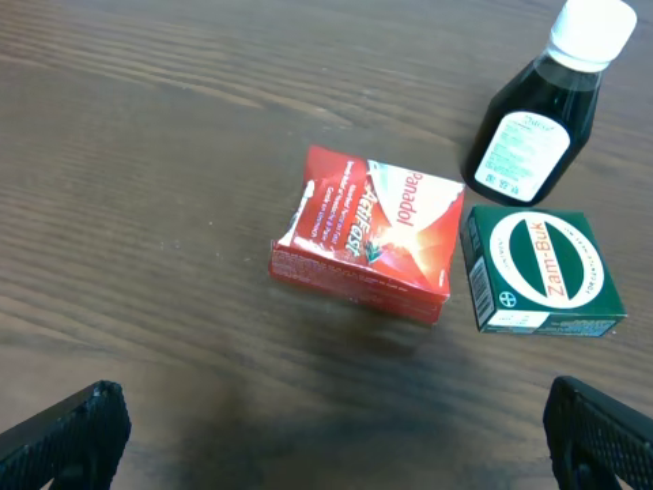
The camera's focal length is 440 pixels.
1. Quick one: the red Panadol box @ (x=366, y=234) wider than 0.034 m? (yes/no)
Yes
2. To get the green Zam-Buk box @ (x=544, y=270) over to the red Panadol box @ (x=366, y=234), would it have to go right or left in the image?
left
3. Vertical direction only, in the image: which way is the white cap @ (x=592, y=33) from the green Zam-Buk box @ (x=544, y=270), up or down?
up
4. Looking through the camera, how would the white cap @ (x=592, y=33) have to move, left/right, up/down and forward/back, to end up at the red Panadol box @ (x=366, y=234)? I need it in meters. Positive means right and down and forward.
[-0.095, +0.086, +0.022]
